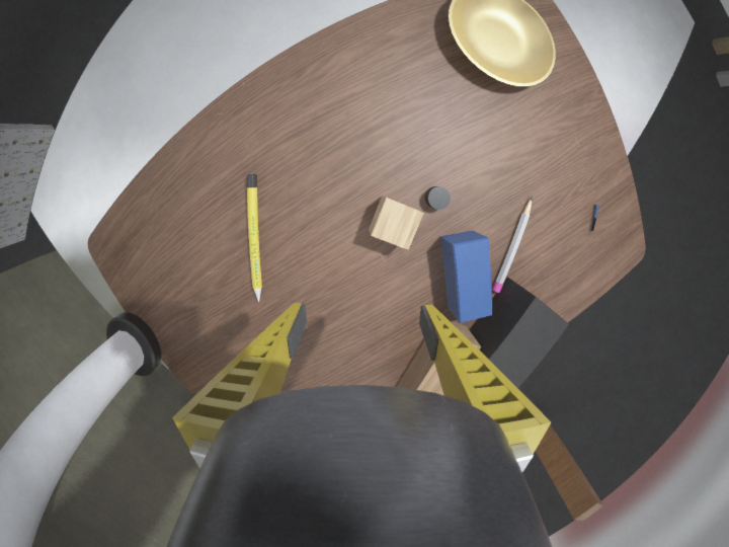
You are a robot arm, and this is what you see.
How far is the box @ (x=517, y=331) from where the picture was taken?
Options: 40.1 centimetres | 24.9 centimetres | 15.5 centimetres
24.9 centimetres

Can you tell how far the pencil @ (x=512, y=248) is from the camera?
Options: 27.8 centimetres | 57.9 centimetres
27.8 centimetres

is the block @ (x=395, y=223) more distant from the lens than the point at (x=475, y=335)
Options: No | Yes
No

